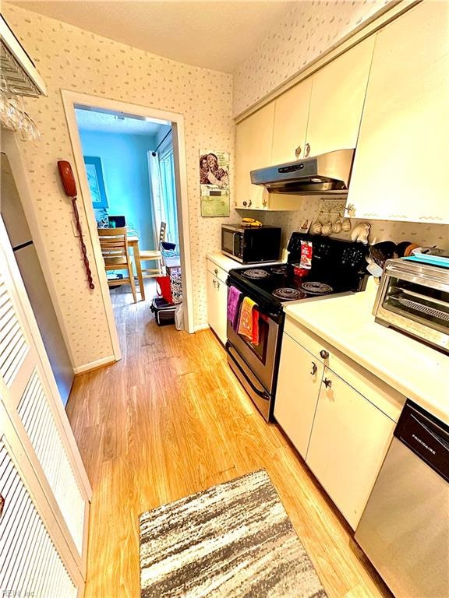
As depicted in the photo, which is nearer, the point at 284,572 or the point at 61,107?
the point at 284,572

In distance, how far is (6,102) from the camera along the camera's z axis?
93cm

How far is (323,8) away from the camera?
1168mm

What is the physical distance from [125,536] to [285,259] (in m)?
2.11

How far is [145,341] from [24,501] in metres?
2.00

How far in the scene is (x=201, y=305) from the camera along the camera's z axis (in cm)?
271

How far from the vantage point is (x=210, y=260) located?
2.39 metres

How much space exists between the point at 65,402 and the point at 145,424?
65 cm

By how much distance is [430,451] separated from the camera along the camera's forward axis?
67cm

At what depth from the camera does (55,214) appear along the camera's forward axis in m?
1.74

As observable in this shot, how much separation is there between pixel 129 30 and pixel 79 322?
2.13m

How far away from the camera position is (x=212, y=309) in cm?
253

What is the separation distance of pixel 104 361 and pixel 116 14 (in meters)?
2.50

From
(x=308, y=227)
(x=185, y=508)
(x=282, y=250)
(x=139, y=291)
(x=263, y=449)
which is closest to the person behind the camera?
(x=185, y=508)

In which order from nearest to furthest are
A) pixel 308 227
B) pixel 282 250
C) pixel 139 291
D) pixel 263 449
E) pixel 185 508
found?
pixel 185 508 → pixel 263 449 → pixel 308 227 → pixel 282 250 → pixel 139 291

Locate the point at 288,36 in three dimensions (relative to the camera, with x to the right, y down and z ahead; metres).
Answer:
(0.39, -1.58, 1.40)

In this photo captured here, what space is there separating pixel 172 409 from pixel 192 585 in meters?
0.91

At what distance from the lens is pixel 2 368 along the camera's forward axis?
634 mm

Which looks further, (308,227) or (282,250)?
(282,250)

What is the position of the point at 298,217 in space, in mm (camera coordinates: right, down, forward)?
(634, -694, 1981)

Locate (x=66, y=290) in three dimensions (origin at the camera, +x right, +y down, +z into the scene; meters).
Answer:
(-1.29, -0.07, 1.91)

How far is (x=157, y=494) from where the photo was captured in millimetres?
1239

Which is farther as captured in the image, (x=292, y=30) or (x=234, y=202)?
(x=234, y=202)
